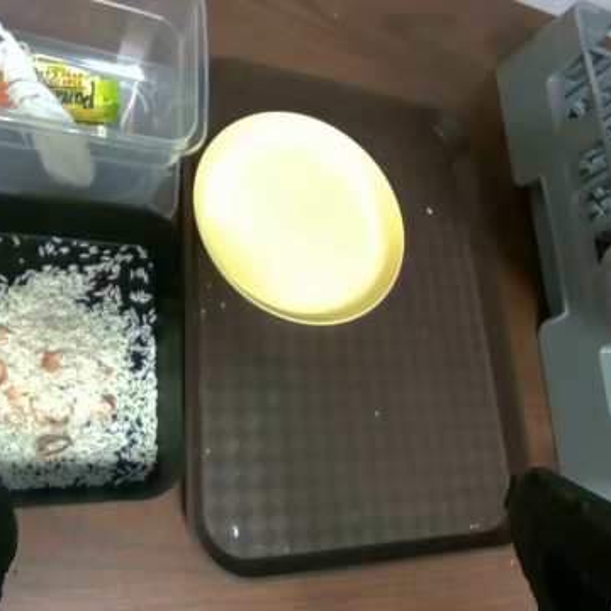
Euclidean distance, fingertips → the brown tray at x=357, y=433? Give it in cm.
approx. 34.5 cm
